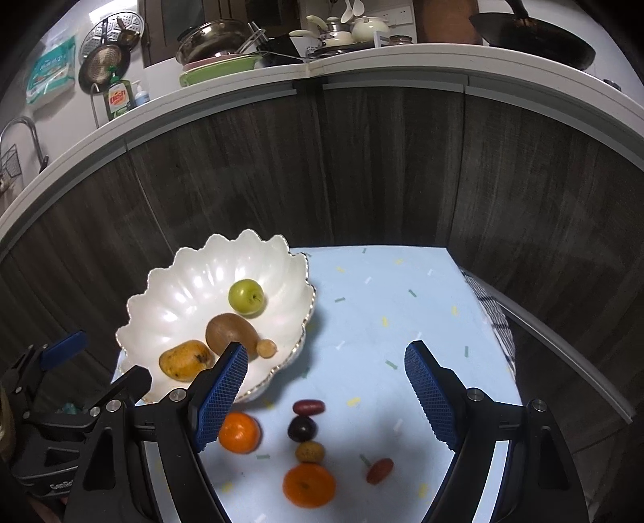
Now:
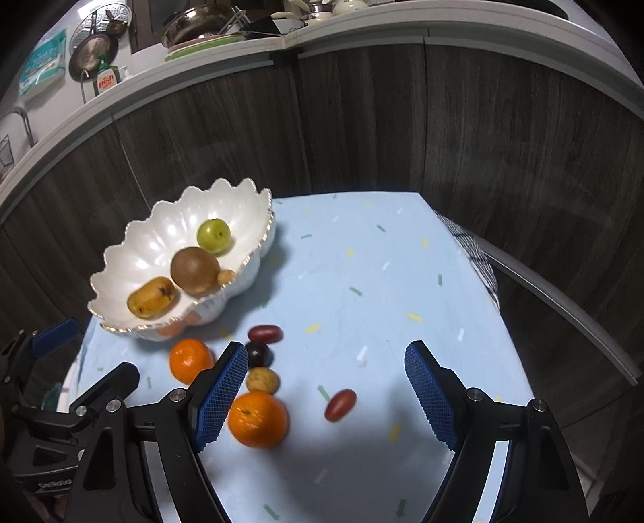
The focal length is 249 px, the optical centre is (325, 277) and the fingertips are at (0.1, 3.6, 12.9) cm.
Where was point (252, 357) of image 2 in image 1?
[300, 431]
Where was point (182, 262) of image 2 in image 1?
[219, 333]
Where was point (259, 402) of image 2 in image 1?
[310, 472]
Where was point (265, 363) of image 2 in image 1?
[312, 438]
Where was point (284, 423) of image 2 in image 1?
[331, 489]
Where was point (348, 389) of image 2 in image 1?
[387, 458]
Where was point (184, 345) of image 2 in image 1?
[232, 420]
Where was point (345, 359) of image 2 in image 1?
[383, 430]
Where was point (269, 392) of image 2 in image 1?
[316, 462]
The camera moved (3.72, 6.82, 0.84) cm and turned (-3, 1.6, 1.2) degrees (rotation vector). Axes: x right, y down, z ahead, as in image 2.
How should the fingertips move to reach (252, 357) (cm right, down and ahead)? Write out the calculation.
In image 1: (300, 431)
Lens distortion: too large to triangulate
Depth by eye ≈ 20.0 cm
Right of the camera ≈ -6.3 cm
Down from the camera ≈ 7.0 cm
From the fingertips = (right, down, depth) - fingertips = (-6.3, 7.0, 20.0) - (0.1, 3.6, 12.9) = (-6.4, 3.4, 7.1) cm
Is that point where the fingertips would close? no
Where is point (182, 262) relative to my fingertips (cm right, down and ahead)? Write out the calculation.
In image 1: (219, 333)
Lens distortion: too large to triangulate
Depth by eye ≈ 24.7 cm
Right of the camera ≈ -16.2 cm
Down from the camera ≈ -1.6 cm
From the fingertips = (right, down, depth) - fingertips = (-16.2, -1.6, 24.7) - (0.1, 3.6, 12.9) = (-16.3, -5.2, 11.8) cm
Is that point where the fingertips would close? no
